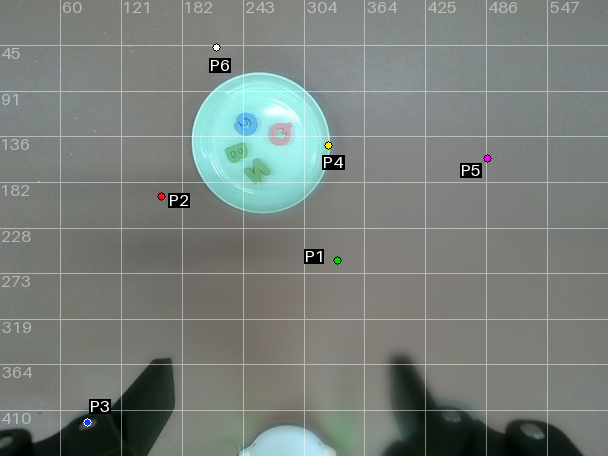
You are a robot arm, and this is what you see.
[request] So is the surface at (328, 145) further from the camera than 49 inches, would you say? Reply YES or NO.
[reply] NO
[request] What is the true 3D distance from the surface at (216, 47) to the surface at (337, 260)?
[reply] approximately 15 inches
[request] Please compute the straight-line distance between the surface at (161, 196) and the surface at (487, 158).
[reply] approximately 20 inches
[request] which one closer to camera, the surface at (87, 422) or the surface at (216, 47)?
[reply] the surface at (87, 422)
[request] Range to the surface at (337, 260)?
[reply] approximately 24 inches
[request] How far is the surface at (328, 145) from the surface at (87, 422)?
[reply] approximately 19 inches
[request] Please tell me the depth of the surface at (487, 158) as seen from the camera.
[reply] approximately 22 inches
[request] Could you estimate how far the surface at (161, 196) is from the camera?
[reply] approximately 22 inches
